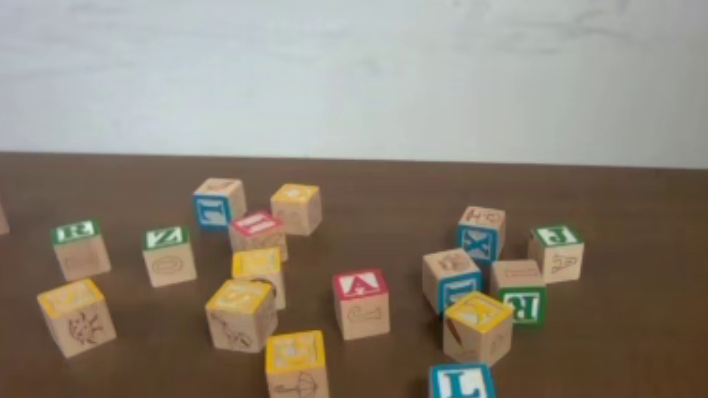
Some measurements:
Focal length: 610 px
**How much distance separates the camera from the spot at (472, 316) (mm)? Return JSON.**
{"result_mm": 340}

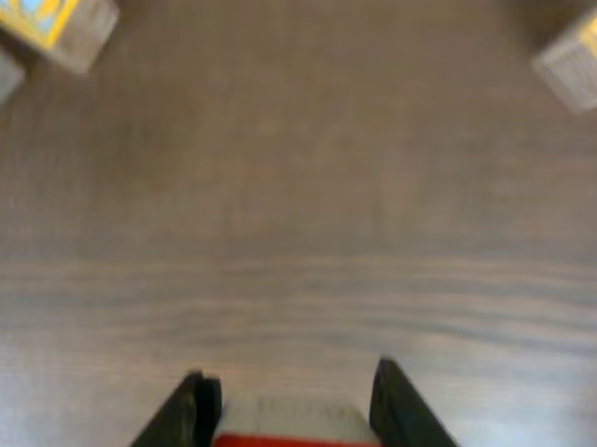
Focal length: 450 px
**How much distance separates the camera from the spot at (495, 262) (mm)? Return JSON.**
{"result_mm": 196}

